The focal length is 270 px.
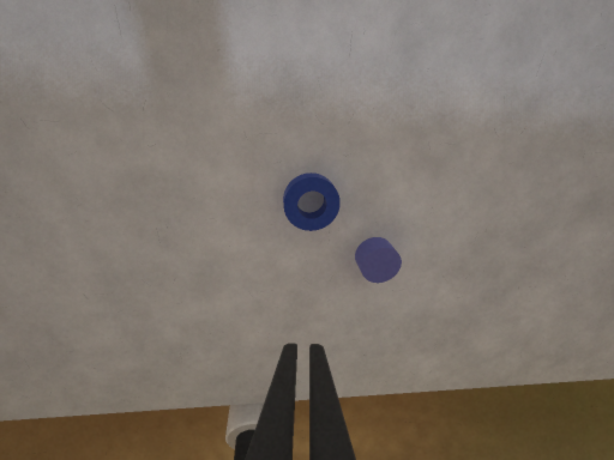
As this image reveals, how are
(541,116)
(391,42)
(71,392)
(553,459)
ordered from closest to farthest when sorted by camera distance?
(391,42) → (541,116) → (71,392) → (553,459)

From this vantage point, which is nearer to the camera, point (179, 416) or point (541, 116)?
point (541, 116)

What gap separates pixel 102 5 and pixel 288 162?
0.196 meters

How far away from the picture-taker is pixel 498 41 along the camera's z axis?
264mm

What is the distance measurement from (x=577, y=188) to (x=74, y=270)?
0.626 meters

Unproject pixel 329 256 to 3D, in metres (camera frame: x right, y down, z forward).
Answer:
(0.029, 0.035, 0.350)

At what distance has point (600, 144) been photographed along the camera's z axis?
323 mm

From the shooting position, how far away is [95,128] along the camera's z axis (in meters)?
0.258

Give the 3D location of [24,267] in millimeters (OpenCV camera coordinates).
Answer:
(-323, 43, 310)

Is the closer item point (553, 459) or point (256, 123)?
point (256, 123)

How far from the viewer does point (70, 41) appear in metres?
0.228

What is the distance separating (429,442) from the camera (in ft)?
2.034

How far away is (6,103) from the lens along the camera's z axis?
9.53 inches

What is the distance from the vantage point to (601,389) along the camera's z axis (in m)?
0.772

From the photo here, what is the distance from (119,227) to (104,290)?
0.307 ft

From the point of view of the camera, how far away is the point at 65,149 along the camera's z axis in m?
0.263

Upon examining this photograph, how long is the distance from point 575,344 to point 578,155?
37.1cm

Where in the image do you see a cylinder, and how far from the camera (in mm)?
(378, 260), 326 mm
